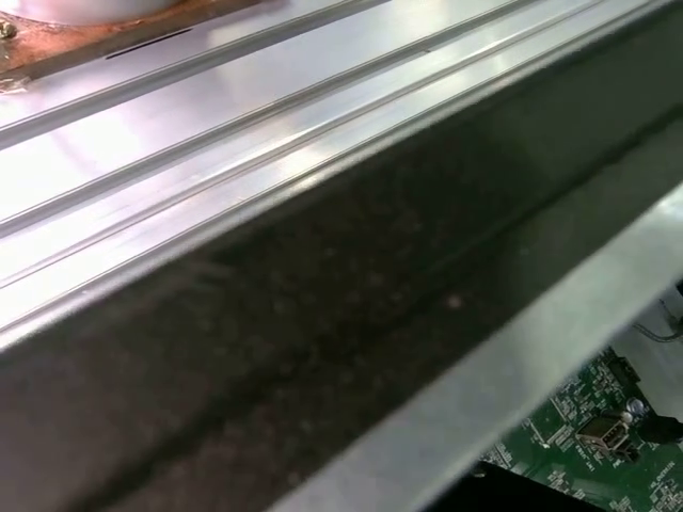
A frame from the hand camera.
The camera depth at the spot at (x=170, y=96) is 20 centimeters.
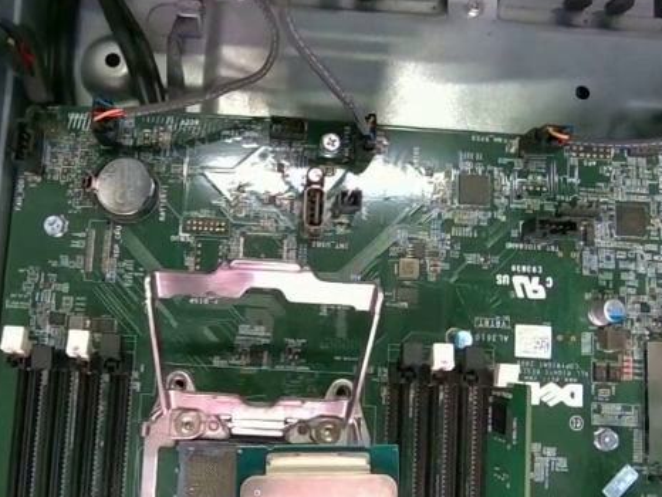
The camera depth at the spot at (x=604, y=394) is 20 centimeters.
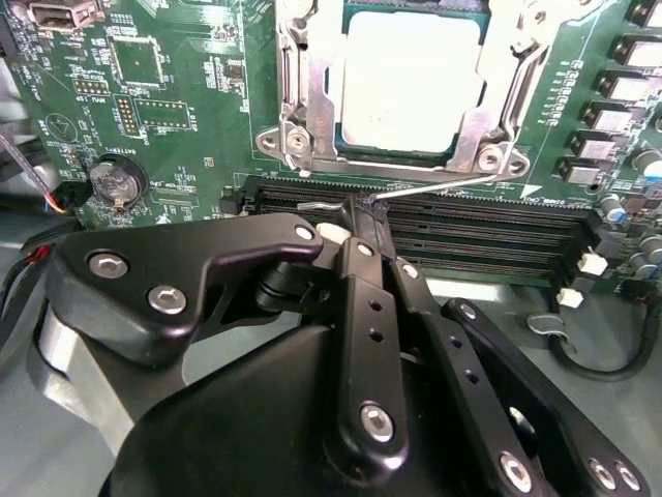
The camera depth at the spot at (x=525, y=176) is 16 centimeters.
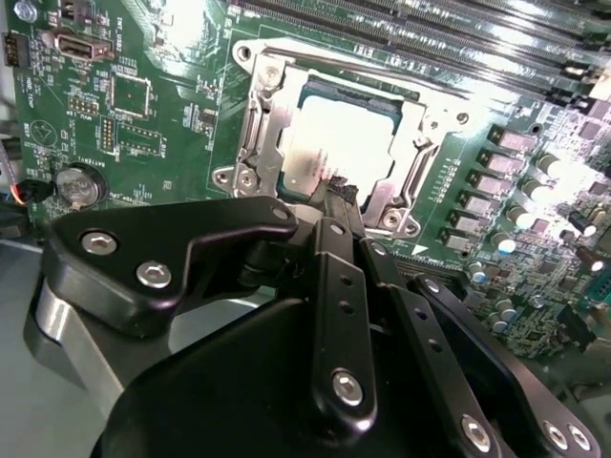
The camera depth at the spot at (x=485, y=268) is 19 centimeters.
